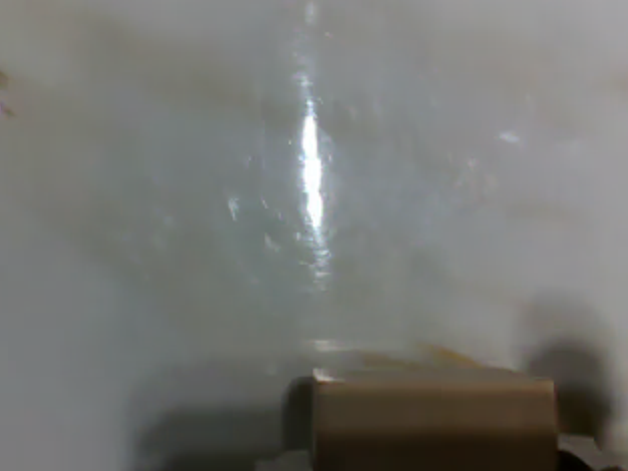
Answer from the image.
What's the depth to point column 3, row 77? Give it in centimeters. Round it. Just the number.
27
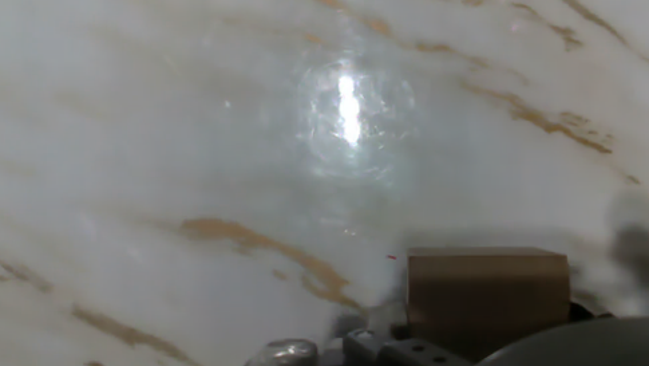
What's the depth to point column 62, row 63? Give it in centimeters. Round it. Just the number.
34
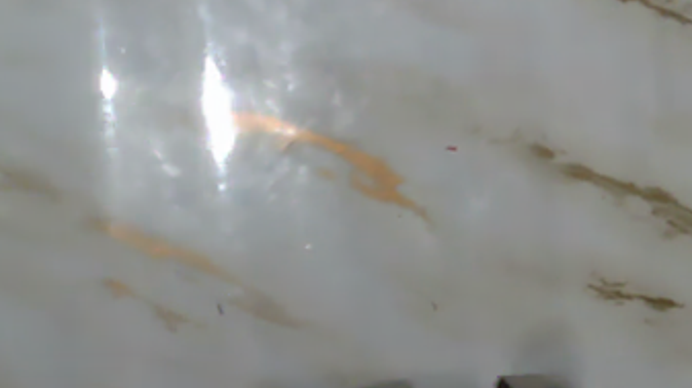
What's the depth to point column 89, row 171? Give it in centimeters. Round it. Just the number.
42
